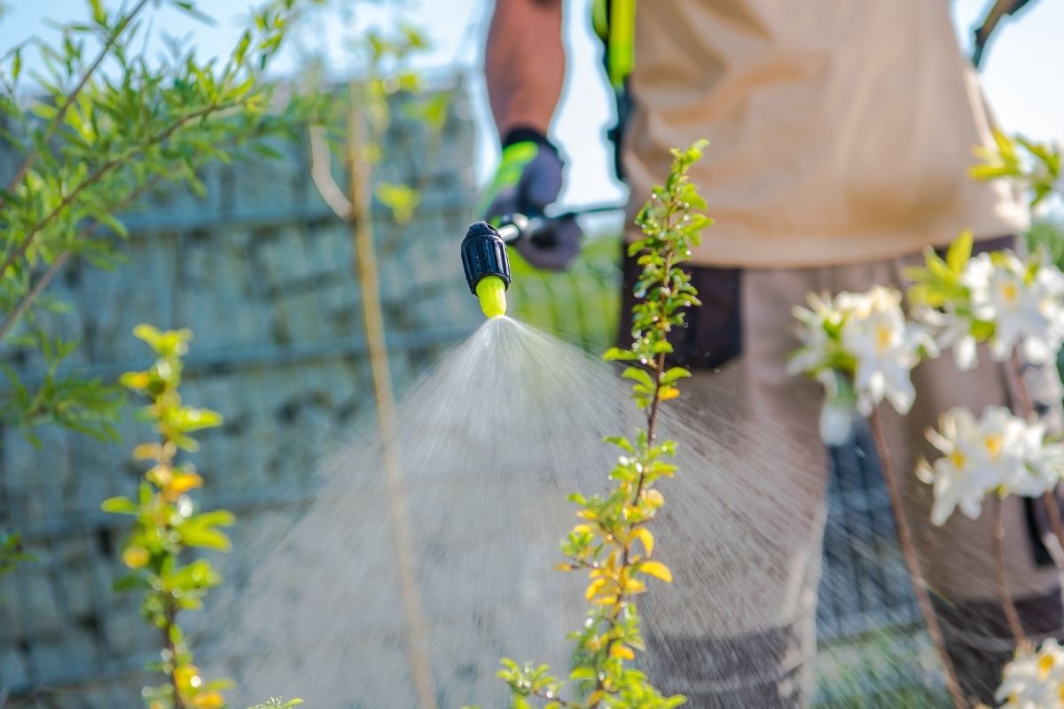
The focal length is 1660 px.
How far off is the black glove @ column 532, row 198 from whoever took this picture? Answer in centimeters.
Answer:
About 167.1 centimeters from the camera.
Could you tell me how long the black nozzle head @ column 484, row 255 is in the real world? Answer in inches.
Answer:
It measures roughly 1.9 inches.
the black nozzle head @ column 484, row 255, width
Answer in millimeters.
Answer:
Close to 30 millimeters.
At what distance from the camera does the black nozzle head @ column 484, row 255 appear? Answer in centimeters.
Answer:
It's about 111.3 centimeters away.
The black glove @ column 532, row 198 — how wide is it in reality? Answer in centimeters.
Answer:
About 8.2 centimeters, judging by the image.
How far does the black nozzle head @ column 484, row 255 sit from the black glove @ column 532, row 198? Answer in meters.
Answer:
Around 0.567 meters.
